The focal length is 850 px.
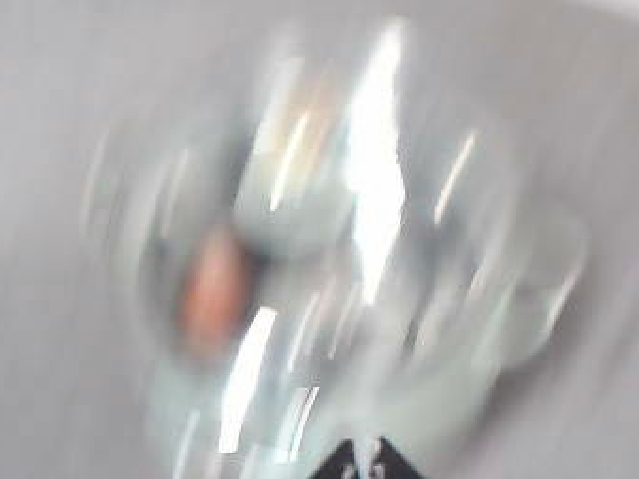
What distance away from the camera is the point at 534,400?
56.5 cm

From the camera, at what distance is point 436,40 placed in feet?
2.646

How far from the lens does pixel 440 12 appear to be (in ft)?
2.723

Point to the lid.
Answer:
[334,281]

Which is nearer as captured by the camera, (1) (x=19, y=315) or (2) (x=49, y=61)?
(1) (x=19, y=315)

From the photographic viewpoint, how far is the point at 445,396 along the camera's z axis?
46.5cm

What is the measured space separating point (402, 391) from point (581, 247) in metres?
0.261

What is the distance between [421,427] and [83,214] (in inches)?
14.46

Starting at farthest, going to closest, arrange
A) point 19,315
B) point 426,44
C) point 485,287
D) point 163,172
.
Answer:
point 426,44 > point 19,315 > point 163,172 > point 485,287

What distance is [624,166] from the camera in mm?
695

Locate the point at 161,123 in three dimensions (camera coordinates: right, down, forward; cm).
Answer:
(-13.9, -10.2, 76.8)

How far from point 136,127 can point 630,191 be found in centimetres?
42.5

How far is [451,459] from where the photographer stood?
544 mm

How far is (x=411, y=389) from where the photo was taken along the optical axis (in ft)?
1.485

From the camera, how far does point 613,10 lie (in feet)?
2.657

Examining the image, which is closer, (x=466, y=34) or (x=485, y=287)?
(x=485, y=287)

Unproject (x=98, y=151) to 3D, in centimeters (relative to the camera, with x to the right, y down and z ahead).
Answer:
(-19.0, -7.5, 75.4)

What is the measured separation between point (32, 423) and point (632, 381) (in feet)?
1.350
